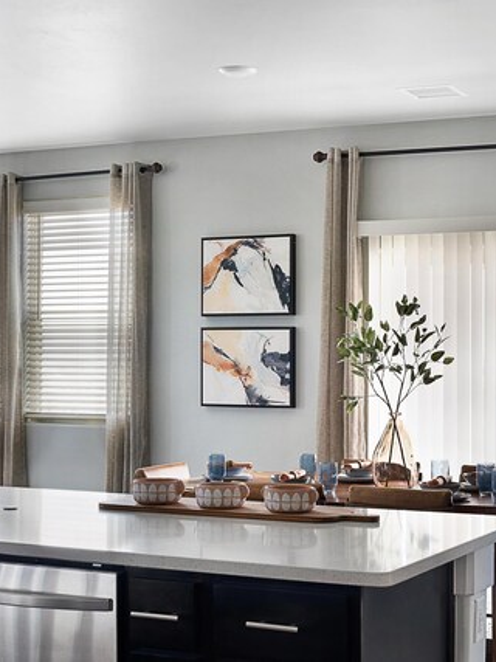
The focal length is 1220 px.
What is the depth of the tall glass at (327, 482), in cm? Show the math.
Edges: (327, 461), (327, 502)
Real span: about 17.0 cm
Span in pixels = 502 - 461 = 41 px
Distance = focal length * real span / span in pixels = 1220 * 17.0 / 41 = 505.9 cm
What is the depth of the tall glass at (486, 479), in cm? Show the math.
Edges: (485, 463), (486, 495)
Real span: about 13.6 cm
Span in pixels = sqrt((486 - 485)^2 + (495 - 463)^2) = 32 px
Distance = focal length * real span / span in pixels = 1220 * 13.6 / 32 = 518.5 cm
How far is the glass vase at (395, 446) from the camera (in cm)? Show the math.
Edges: (389, 417), (397, 485)
Real span: about 30.8 cm
Span in pixels = sqrt((397 - 389)^2 + (485 - 417)^2) = 68 px
Distance = focal length * real span / span in pixels = 1220 * 30.8 / 68 = 552.6 cm
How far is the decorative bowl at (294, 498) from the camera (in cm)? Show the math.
Edges: (263, 498), (318, 498)
Real span: about 16.3 cm
Span in pixels = 318 - 263 = 55 px
Distance = focal length * real span / span in pixels = 1220 * 16.3 / 55 = 361.6 cm
